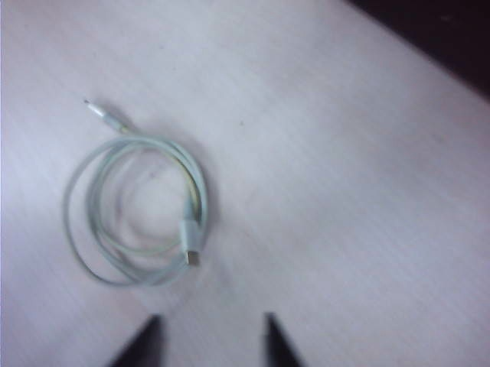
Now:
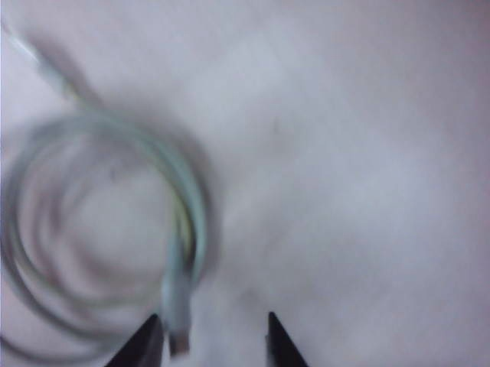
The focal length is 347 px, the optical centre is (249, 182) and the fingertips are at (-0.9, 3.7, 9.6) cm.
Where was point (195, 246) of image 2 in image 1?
[201, 205]
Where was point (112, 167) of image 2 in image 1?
[151, 170]
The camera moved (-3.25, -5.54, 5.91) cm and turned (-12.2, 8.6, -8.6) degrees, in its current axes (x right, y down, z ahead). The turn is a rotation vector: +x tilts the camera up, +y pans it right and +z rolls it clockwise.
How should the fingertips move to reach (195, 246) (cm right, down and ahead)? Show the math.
Match in image 1: (201, 205)
Lens distortion: small
With the camera's turn undone = (201, 205) rotated by (12.2, -8.6, 8.6) degrees = (148, 118)
Disparity in y = 118 - 246 = -128 px
Pixels from centre = 118 - 182 = -64 px
Depth = (focal length × move down - pixels from centre × move ahead) / disparity = (347 × (-5.54) - (-64) × 5.91) / (-128) = (-1922.38 - (-378.24)) / (-128) = -1544.14 / (-128) = 12.1 cm
Right of the camera = (x - centre x) × depth / focal length = (195 - 249) × 12.1 / 347 = -1.9 cm
Down from the camera = (y - centre y) × depth / focal length = (246 - 182) × 12.1 / 347 = 2.2 cm
Offset = (right, down, depth) - fingertips = (-1.9, 2.2, 12.1) - (-0.9, 3.7, 9.6) = (-1.0, -1.5, 2.5) cm
Between the fingers? no
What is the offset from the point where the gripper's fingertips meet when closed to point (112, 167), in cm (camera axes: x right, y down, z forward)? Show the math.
Match in image 1: (151, 170)
Lens distortion: small
With the camera's turn undone = (151, 170) rotated by (12.2, -8.6, 8.6) degrees = (96, 71)
Disparity in y = 71 - 167 = -96 px
Pixels from centre = 71 - 182 = -111 px
Depth = (focal length × move down - pixels from centre × move ahead) / disparity = (347 × (-5.54) - (-111) × 5.91) / (-96) = (-1922.38 - (-656.01)) / (-96) = -1266.37 / (-96) = 13.2 cm
Right of the camera = (x - centre x) × depth / focal length = (112 - 249) × 13.2 / 347 = -5.2 cm
Down from the camera = (y - centre y) × depth / focal length = (167 - 182) × 13.2 / 347 = -0.6 cm
Offset = (right, down, depth) - fingertips = (-5.2, -0.6, 13.2) - (-0.9, 3.7, 9.6) = (-4.3, -4.3, 3.6) cm
Between the fingers? no
